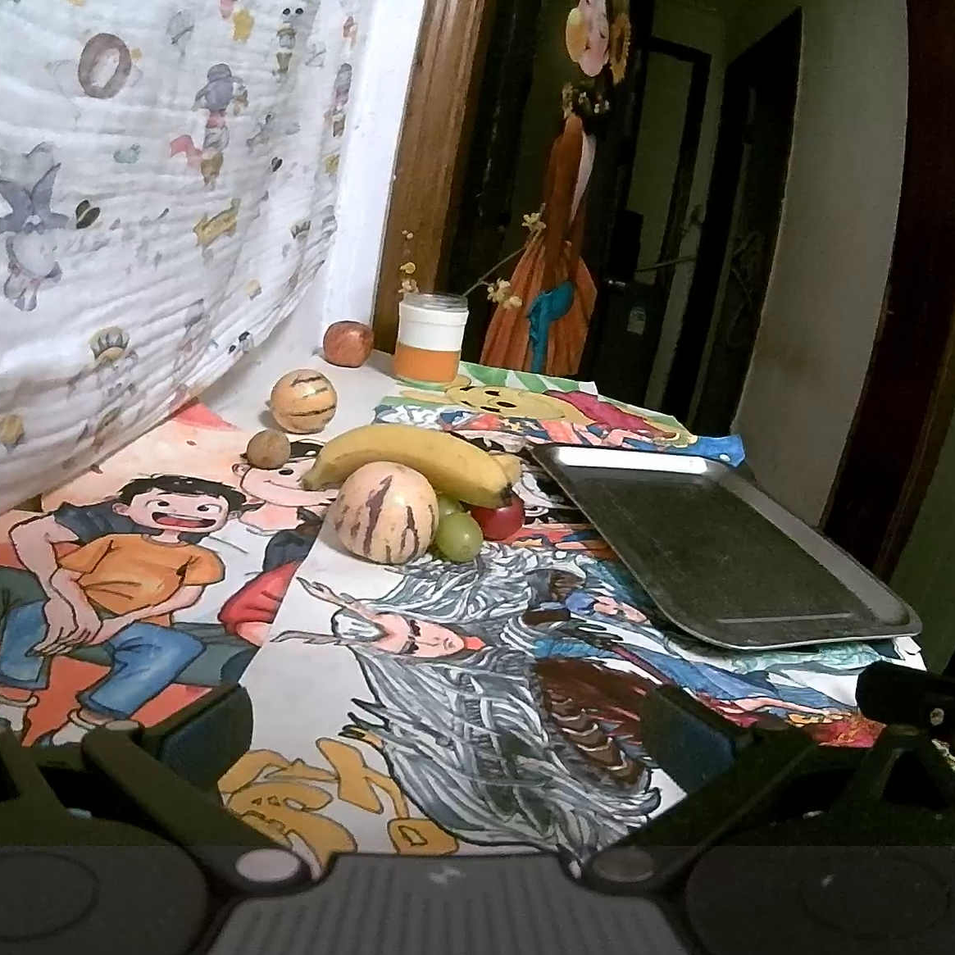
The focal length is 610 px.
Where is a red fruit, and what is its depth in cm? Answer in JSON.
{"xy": [348, 343], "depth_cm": 73.5}
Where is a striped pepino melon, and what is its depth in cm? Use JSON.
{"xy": [385, 513], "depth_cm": 29.2}
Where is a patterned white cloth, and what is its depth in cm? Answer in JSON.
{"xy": [31, 220], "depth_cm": 19.2}
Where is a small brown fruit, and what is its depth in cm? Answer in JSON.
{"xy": [266, 447], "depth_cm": 39.6}
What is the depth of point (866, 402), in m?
0.973
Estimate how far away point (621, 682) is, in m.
0.233
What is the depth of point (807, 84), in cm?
123.7
